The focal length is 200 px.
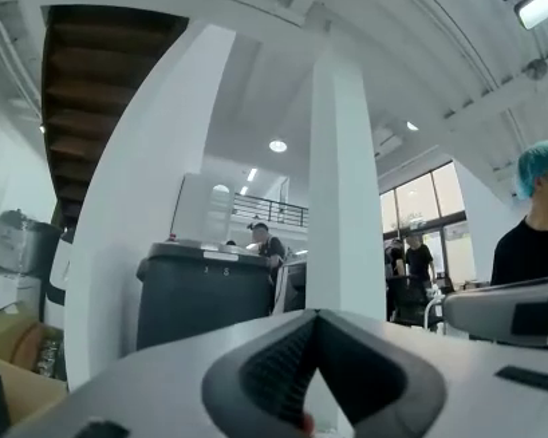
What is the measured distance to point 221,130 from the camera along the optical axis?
4922mm

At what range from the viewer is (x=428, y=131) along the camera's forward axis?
62.45 inches

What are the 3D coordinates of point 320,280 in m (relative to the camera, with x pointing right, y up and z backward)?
(0.160, -0.220, -0.684)

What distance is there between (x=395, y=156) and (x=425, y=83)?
14.113 feet

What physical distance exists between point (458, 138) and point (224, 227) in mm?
2749

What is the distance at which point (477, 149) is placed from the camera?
1.646 metres

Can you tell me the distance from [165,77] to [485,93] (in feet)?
8.359

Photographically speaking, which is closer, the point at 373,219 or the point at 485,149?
the point at 373,219

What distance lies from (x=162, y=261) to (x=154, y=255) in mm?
37

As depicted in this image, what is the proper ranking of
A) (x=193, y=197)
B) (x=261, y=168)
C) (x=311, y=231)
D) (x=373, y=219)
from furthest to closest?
(x=261, y=168) → (x=193, y=197) → (x=311, y=231) → (x=373, y=219)

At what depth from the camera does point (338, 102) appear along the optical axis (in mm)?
783

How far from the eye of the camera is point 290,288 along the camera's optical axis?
3.738 ft

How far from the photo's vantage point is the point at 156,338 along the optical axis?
63.7 cm

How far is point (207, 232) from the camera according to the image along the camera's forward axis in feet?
6.382

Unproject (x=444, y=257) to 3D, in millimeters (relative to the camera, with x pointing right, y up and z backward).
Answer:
(4163, -1040, -3869)

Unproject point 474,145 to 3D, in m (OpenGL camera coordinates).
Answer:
(2.406, 0.912, -1.612)

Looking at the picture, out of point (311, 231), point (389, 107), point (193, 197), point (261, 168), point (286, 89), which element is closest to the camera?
point (311, 231)

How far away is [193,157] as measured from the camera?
2366mm

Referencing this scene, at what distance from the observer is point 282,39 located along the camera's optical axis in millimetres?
1011

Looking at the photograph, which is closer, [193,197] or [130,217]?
[130,217]

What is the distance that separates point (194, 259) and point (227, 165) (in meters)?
5.226

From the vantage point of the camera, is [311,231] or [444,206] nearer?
[311,231]

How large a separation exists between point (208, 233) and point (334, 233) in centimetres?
154.1
